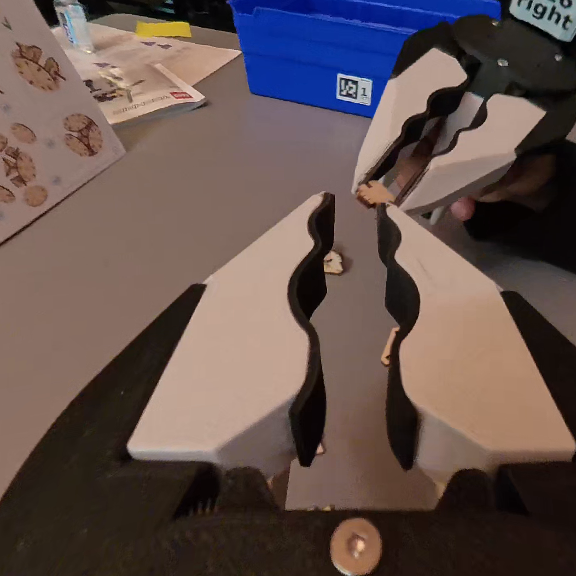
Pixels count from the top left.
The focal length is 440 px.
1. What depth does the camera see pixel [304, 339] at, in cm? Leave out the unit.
8.4
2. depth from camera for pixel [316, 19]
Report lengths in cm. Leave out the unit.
42.7
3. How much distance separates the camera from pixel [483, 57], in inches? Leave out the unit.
7.8
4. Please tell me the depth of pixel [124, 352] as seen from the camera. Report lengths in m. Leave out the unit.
0.088
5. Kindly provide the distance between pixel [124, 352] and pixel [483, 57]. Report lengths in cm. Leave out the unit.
21.0
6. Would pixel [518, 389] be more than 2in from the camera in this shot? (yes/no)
yes
